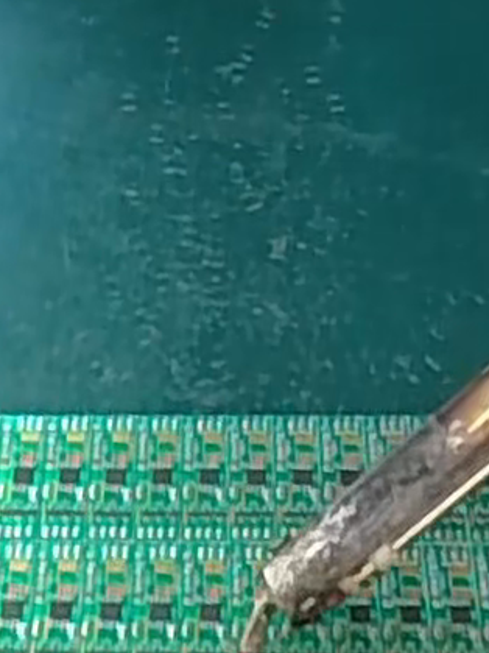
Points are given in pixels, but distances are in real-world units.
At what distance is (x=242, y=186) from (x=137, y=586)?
12.1 cm

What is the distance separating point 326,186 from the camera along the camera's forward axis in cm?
33.0

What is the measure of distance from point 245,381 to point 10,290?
0.07 meters

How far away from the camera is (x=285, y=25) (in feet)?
1.17

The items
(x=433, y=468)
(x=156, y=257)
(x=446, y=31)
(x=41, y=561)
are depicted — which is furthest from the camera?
(x=446, y=31)

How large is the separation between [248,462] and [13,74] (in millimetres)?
149

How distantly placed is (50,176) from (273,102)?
77 millimetres

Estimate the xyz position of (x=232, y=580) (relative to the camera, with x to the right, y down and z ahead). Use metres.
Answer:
(-0.003, 0.061, 0.276)

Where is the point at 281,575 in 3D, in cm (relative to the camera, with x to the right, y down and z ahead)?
(0.7, 5.2, 24.1)

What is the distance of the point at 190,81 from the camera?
1.122 ft

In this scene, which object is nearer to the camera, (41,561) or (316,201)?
(41,561)

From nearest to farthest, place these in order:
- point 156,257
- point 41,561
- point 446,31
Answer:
point 41,561, point 156,257, point 446,31

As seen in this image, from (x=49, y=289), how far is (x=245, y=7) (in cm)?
12.5

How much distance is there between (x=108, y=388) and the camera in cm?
29.7

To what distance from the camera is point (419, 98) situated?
0.35 metres

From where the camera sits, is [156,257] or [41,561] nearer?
[41,561]

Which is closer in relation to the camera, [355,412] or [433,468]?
[433,468]

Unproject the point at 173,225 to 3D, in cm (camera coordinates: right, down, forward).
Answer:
(-2.1, -3.1, 32.0)

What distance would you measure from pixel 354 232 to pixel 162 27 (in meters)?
0.10

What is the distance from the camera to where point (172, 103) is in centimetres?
33.9

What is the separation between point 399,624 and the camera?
274 mm

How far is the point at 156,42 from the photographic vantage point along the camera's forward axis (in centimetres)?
34.9

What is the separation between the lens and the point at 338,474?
28.8 cm
